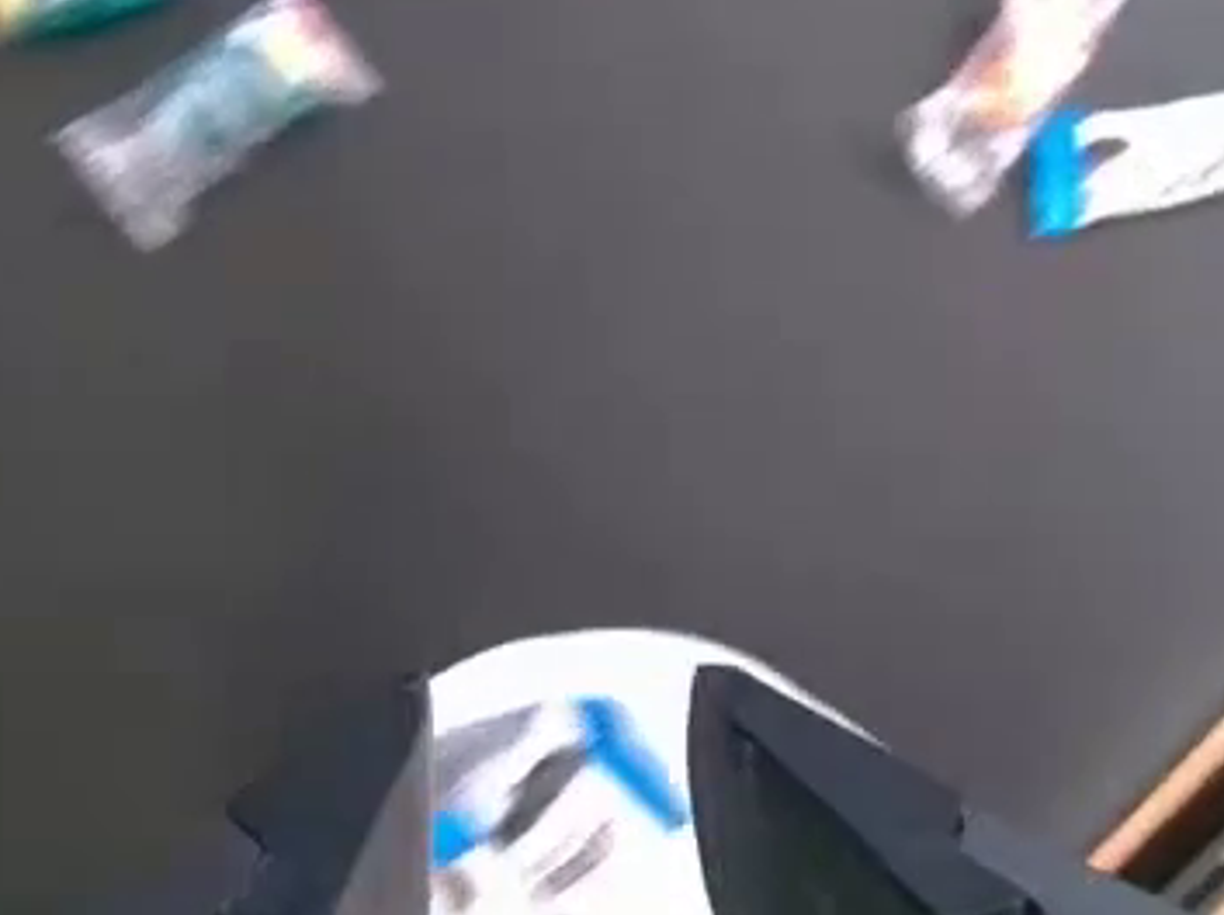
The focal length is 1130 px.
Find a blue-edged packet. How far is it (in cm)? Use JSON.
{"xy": [1128, 161], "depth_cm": 33.2}
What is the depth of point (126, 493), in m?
0.31
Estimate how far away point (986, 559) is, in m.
0.35
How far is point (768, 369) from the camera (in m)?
0.33
